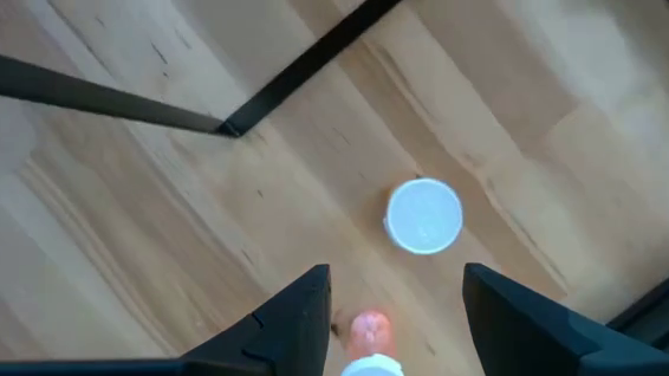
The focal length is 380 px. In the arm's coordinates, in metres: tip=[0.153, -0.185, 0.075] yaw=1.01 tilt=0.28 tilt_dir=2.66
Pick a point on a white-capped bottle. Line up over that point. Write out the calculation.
White-capped bottle: pixel (424, 218)
Spot straight below the gripper: (390, 236)
Error right in the picture ≈ 0.009 m
Error up in the picture ≈ 0.014 m
Picture right, in the arm's axes = (cos(yaw), sin(yaw)) = (cos(1.01), sin(1.01)) = (0.532, 0.847)
Picture up, in the arm's axes = (-sin(yaw), cos(yaw)) = (-0.847, 0.532)
Move = error right * picture right + error up * picture up = 0.009 * (0.532, 0.847) + 0.014 * (-0.847, 0.532) = (-0.007, 0.015) m
New position = tip + move = (0.153, -0.185) + (-0.007, 0.015) = (0.146, -0.170) m
Distance to move = sqrt((-0.007)^2 + 0.015^2) = 0.017 m
Lined up before the move (within 0.02 m)? 0.017 < 0.02, so yes
